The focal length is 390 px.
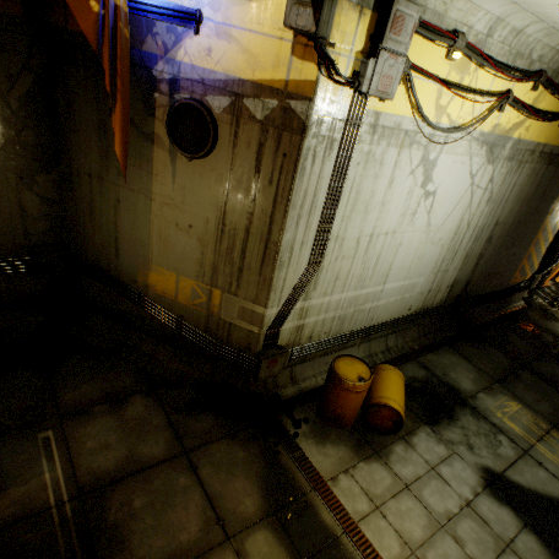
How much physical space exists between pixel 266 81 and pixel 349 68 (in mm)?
1103

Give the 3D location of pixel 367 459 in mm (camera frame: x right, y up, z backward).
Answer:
(1584, -3206, -6873)

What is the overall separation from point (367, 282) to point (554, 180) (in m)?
6.97

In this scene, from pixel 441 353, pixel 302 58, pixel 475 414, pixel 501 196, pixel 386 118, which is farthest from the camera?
pixel 441 353

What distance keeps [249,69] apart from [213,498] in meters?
6.04

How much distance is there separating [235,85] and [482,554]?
7741 mm

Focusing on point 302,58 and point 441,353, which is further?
point 441,353

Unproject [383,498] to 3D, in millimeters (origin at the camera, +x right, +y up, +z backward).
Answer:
(1710, -3576, -6269)

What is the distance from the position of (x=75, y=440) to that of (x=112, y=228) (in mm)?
3536

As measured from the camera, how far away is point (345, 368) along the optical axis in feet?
23.2

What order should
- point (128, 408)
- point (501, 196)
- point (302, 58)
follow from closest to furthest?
point (302, 58), point (128, 408), point (501, 196)

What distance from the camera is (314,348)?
805cm

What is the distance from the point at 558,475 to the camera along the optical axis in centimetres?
733

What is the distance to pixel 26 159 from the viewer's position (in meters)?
6.78

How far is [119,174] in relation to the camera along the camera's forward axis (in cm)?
666

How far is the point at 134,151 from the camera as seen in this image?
638 cm

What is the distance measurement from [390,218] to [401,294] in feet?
7.92

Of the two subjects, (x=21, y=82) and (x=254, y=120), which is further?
(x=21, y=82)

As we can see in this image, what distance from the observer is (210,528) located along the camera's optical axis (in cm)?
544

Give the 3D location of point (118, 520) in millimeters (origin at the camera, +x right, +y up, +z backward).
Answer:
(-2135, -3225, -5341)

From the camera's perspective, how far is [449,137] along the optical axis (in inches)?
275

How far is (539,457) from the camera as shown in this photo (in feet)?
25.0

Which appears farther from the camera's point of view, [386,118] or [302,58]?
[386,118]
